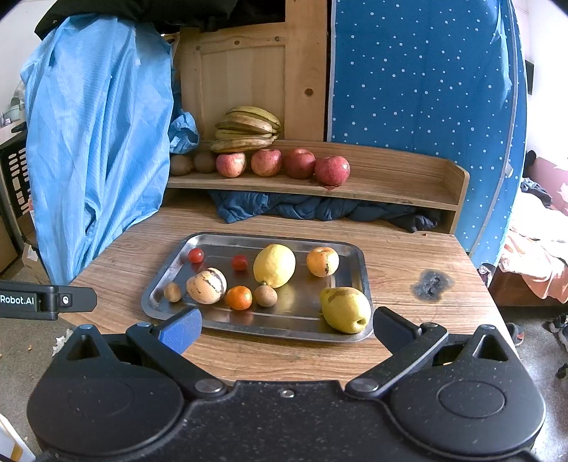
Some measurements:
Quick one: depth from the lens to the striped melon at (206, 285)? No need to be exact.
The depth is 33 cm.
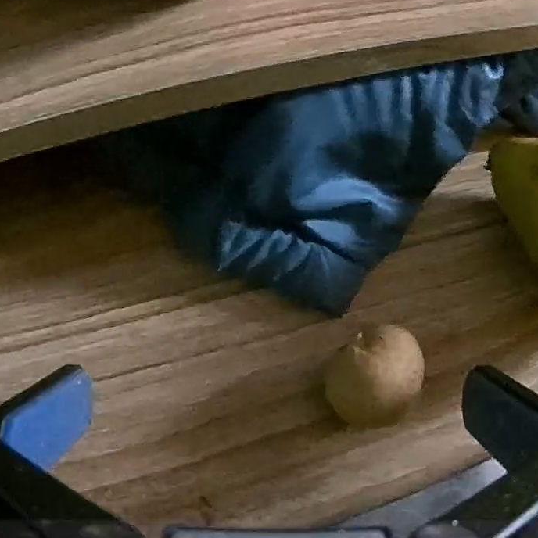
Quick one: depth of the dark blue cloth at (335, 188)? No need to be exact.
The depth is 17 cm.
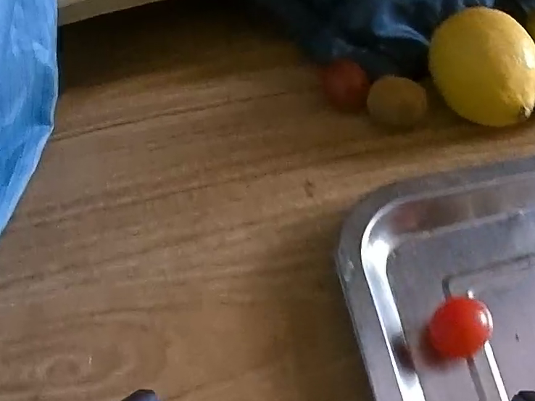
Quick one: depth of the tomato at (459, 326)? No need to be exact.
The depth is 20 cm.
